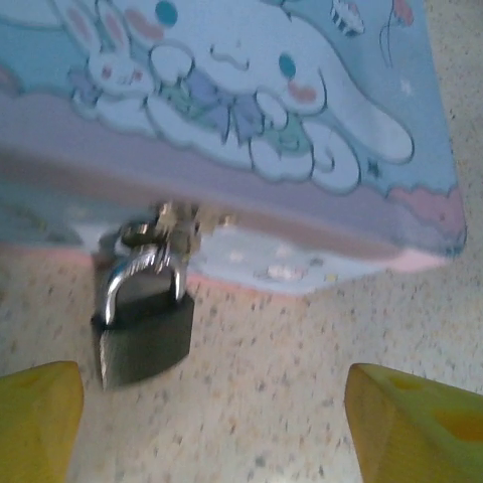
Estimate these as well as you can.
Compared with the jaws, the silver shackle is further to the left in the image.
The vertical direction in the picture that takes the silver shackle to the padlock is down.
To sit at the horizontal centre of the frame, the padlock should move right.
